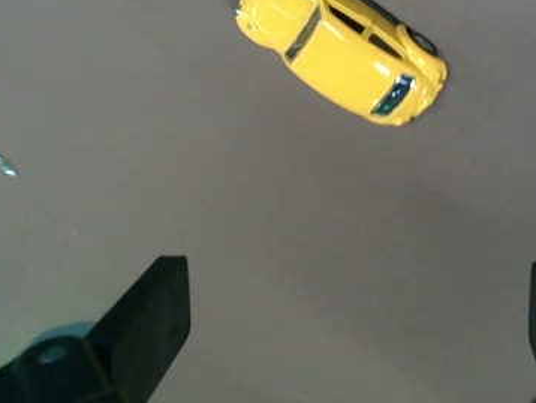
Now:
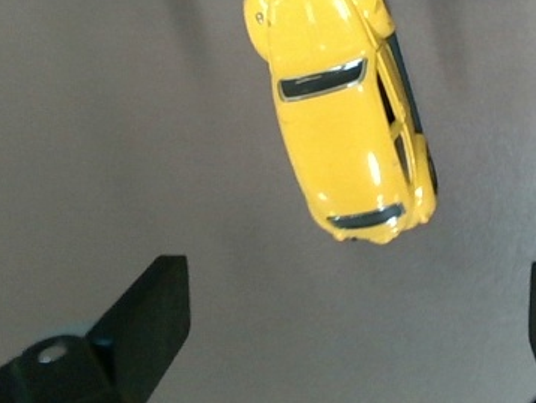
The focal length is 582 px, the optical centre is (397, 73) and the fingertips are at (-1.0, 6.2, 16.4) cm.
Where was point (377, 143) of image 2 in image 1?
[359, 49]
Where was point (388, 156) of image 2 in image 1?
[372, 51]
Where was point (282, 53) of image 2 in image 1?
[274, 37]
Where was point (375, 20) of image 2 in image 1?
out of view
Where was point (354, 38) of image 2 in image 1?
out of view
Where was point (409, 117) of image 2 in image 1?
[379, 18]
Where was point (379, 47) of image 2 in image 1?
out of view
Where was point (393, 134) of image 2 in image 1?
[366, 37]
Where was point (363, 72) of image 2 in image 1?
[321, 13]
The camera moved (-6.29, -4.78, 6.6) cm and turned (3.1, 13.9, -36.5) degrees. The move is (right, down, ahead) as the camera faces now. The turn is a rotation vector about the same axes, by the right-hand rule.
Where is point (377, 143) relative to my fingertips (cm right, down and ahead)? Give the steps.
In image 1: (359, 49)
Lens distortion: small
Without the rotation = (359, 49) rotated by (-3.1, -13.9, 36.5) degrees = (235, 15)
Shift in x = 235 − 377 = -142 px
Pixels from centre = 235 − 397 = -162 px
Depth = (focal length × move right − pixels from centre × move ahead) / shift = (582 × (-6.29) − (-162) × 6.6) / (-142) = (-3660.78 − (-1069.2)) / (-142) = -2591.58 / (-142) = 18.3 cm
Right of the camera = (x − centre x) × depth / focal length = (377 − 397) × 18.3 / 582 = -0.6 cm
Down from the camera = (y − centre y) × depth / focal length = (143 − 73) × 18.3 / 582 = 2.2 cm
Offset = (right, down, depth) − fingertips = (-0.6, 2.2, 18.3) − (-1.0, 6.2, 16.4) = (0.4, -4.0, 1.9) cm
If I closed now, would that point be between the fingertips? no
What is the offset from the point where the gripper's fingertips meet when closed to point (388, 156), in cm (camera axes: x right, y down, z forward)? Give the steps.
In image 1: (372, 51)
Lens distortion: small
Without the rotation = (372, 51) rotated by (-3.1, -13.9, 36.5) degrees = (245, 25)
Shift in x = 245 − 388 = -143 px
Pixels from centre = 245 − 397 = -152 px
Depth = (focal length × move right − pixels from centre × move ahead) / shift = (582 × (-6.29) − (-152) × 6.6) / (-143) = (-3660.78 − (-1003.2)) / (-143) = -2657.58 / (-143) = 18.6 cm
Right of the camera = (x − centre x) × depth / focal length = (388 − 397) × 18.6 / 582 = -0.3 cm
Down from the camera = (y − centre y) × depth / focal length = (156 − 73) × 18.6 / 582 = 2.7 cm
Offset = (right, down, depth) − fingertips = (-0.3, 2.7, 18.6) − (-1.0, 6.2, 16.4) = (0.7, -3.5, 2.2) cm
If I closed now, would that point be between the fingertips? no
